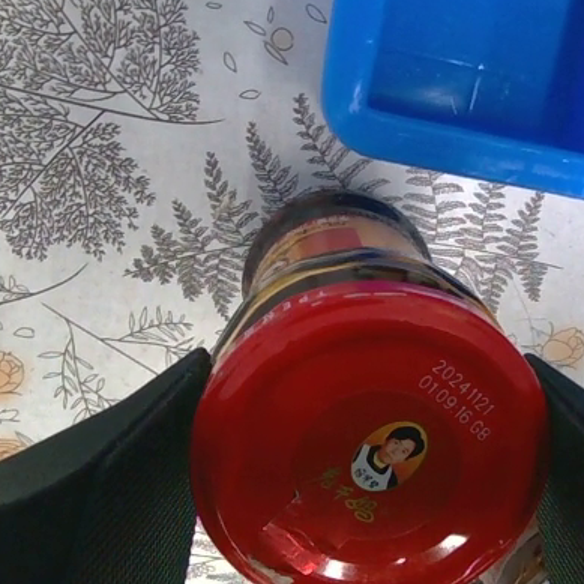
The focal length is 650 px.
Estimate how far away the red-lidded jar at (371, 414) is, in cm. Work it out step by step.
Physical size ≈ 6.4 cm
Edge pixels: (215, 359), (544, 475)
Size in pixels = √((544 - 215)² + (475 - 359)²) = 349 px
Depth = focal length × physical size / size in pixels = 650 × 6.4 / 349 = 11.9 cm
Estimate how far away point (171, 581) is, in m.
0.111
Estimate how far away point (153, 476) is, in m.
0.102
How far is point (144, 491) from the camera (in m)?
0.098
